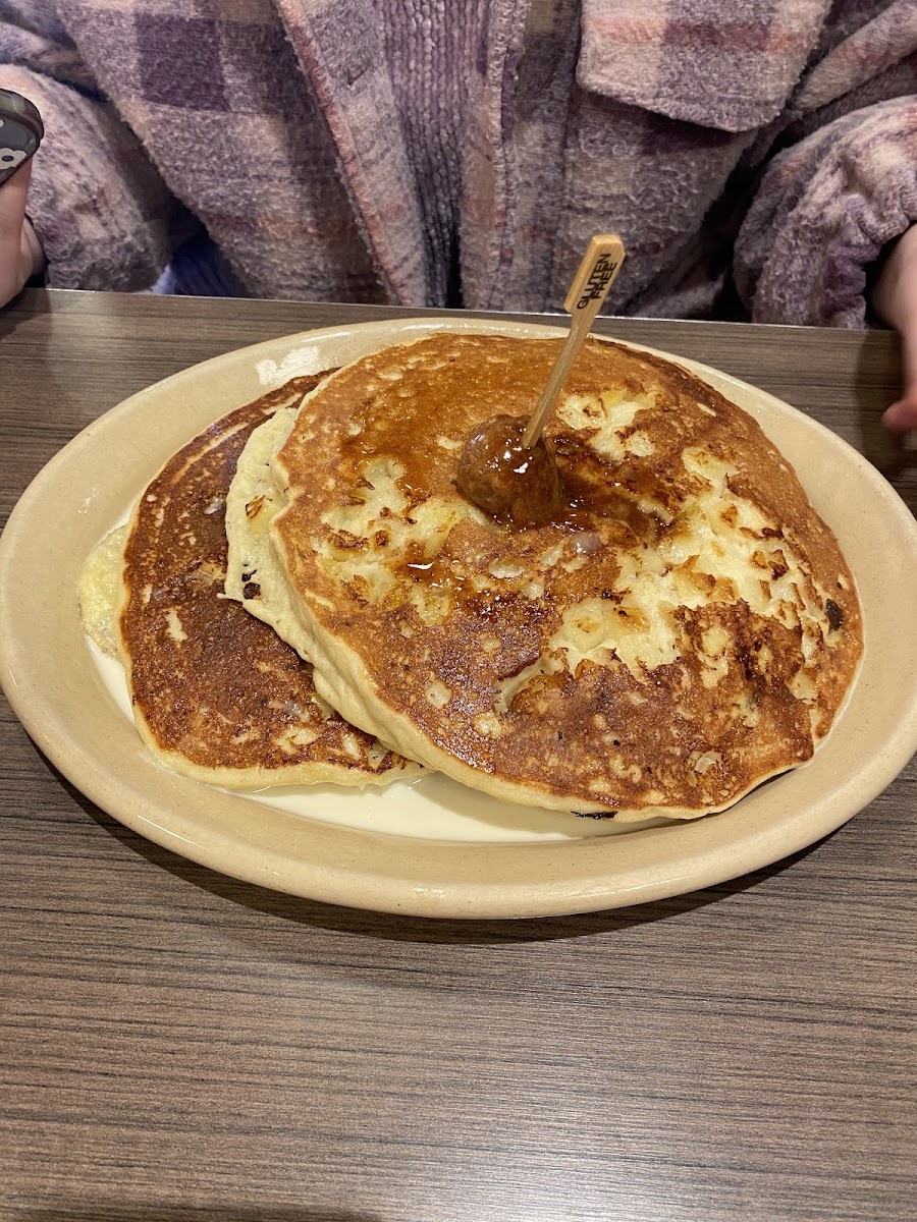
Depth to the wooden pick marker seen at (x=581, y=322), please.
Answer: ~293mm.
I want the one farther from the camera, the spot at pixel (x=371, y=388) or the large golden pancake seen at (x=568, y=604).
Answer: The spot at pixel (x=371, y=388).
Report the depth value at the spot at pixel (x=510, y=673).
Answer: ~304mm.
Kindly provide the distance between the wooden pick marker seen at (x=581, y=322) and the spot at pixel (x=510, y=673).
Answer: ~103mm.
